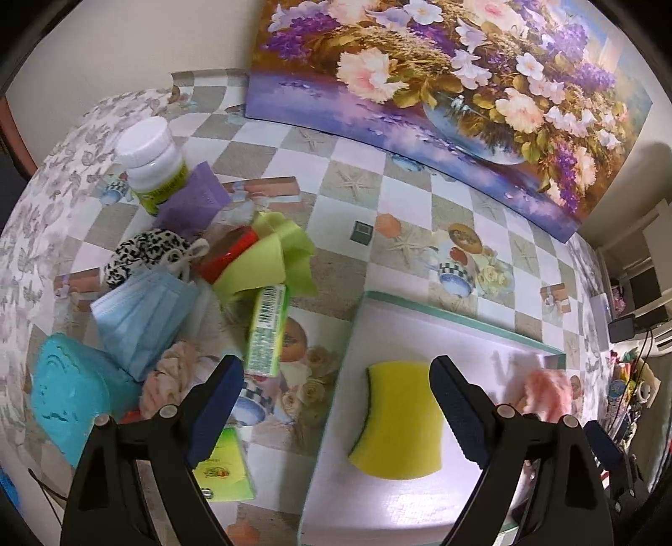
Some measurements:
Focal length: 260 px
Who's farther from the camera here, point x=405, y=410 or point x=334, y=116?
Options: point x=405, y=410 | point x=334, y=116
point x=334, y=116

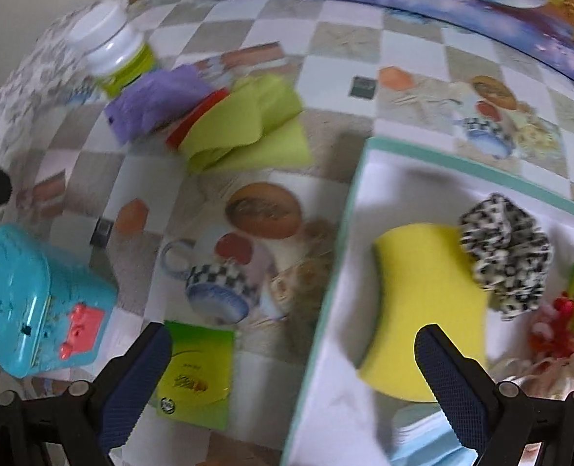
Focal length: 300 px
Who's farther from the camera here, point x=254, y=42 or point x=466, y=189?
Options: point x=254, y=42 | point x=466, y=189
point x=254, y=42

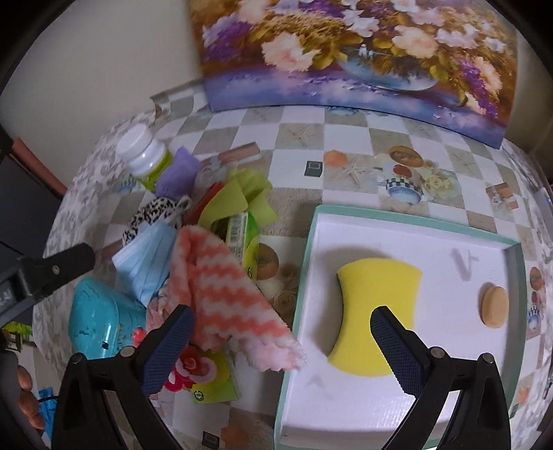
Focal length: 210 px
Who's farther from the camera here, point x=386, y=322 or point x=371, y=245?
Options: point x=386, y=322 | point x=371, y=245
point x=371, y=245

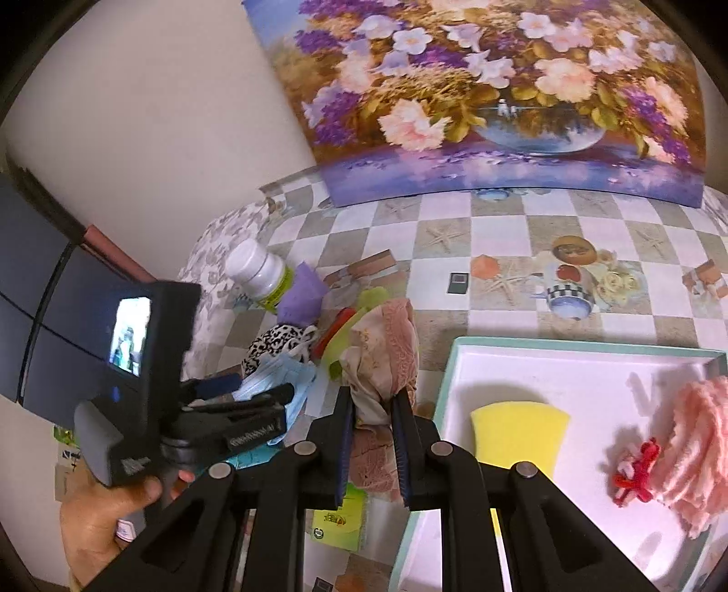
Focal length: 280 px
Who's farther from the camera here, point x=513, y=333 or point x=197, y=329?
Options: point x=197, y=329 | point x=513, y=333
point x=197, y=329

